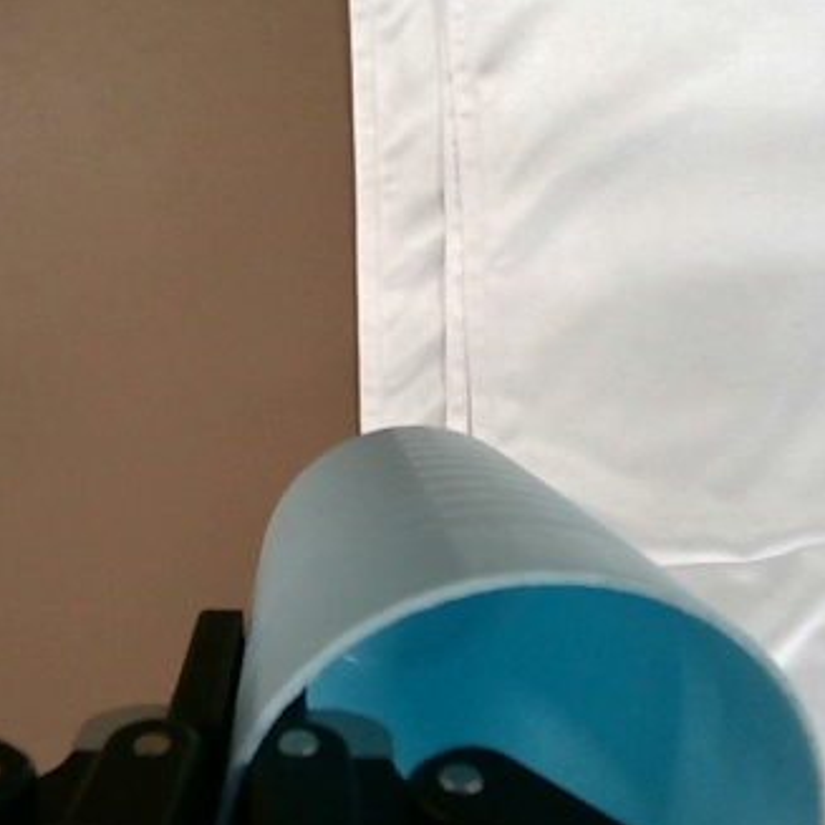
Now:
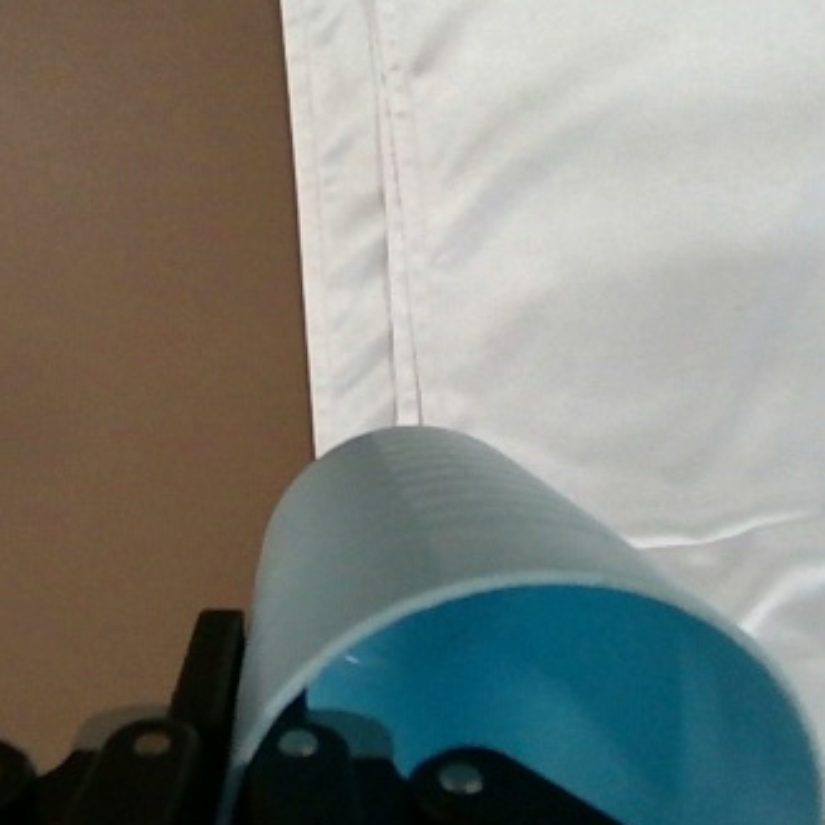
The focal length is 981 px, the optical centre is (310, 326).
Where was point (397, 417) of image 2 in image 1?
[446, 421]
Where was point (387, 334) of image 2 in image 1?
[440, 336]
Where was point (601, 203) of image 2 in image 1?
[663, 212]
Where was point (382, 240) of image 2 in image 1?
[440, 242]
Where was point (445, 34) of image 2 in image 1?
[514, 35]
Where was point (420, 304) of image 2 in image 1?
[474, 307]
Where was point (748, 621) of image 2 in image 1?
[789, 641]
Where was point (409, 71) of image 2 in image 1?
[476, 71]
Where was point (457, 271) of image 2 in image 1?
[514, 275]
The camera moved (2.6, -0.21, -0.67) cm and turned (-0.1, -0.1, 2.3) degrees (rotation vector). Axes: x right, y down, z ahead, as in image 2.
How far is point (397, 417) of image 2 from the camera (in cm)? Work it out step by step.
Same point in image 1: (446, 421)
Lens distortion: small
Without the rotation = (446, 421) rotated by (0.1, 0.1, -2.3) degrees = (451, 414)
Shift in x = 451 - 397 = 54 px
Pixels from centre = 451 - 310 = 141 px
Depth = (focal length * move right - pixels from centre * move ahead) / shift = (981 * 2.6 - 141 * (-0.67)) / 54 = (2550.6 - (-94.47)) / 54 = 2645.07 / 54 = 49.0 cm
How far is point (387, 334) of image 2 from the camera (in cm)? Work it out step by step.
Same point in image 1: (440, 336)
Lens distortion: small
Without the rotation = (440, 336) rotated by (0.1, 0.1, -2.3) degrees = (442, 329)
Shift in x = 442 - 387 = 55 px
Pixels from centre = 442 - 310 = 132 px
Depth = (focal length * move right - pixels from centre * move ahead) / shift = (981 * 2.6 - 132 * (-0.67)) / 55 = (2550.6 - (-88.44)) / 55 = 2639.04 / 55 = 48.0 cm
